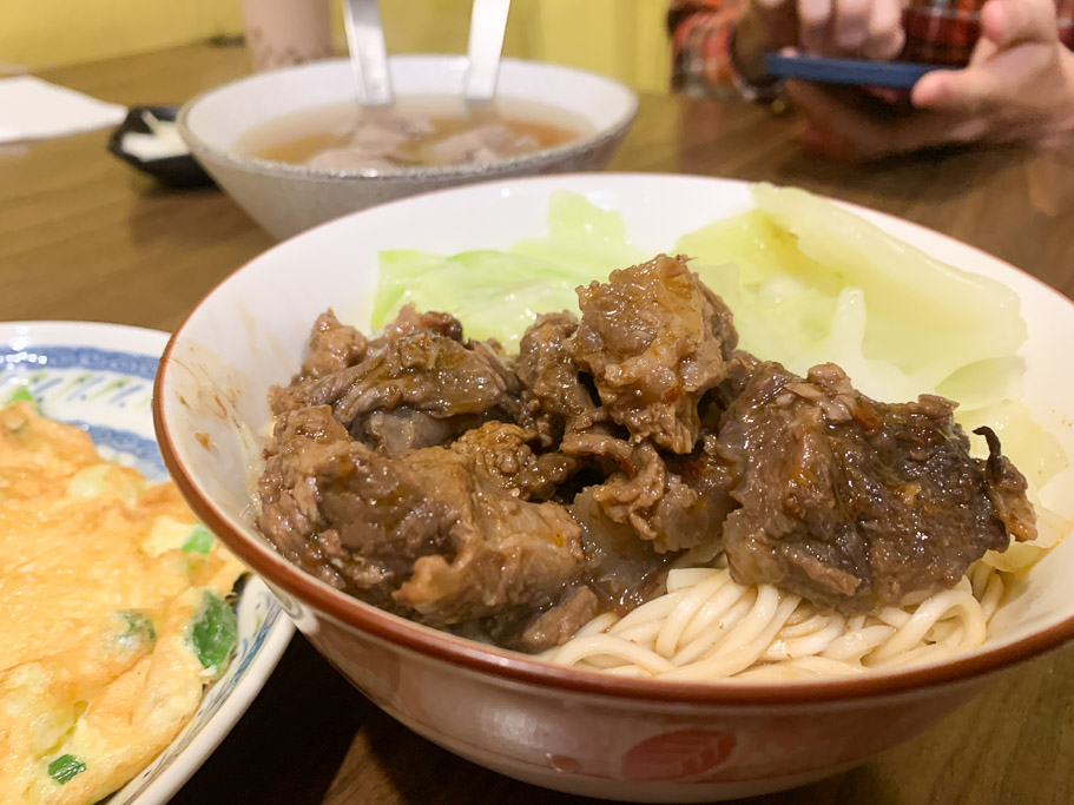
For this image, determine the depth of the smartphone. Answer in centimetres. Answer in JSON. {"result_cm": 57.3}
What distance is pixel <489, 215> from the camera at in centimetres? Answer in JSON. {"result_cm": 41.8}
what depth is pixel <765, 220> at
Answer in centimetres. Answer in JSON. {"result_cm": 40.7}
How much more depth does pixel <83, 490> have than pixel <989, 494> in centimetres? Answer in JSON. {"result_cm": 11.5}
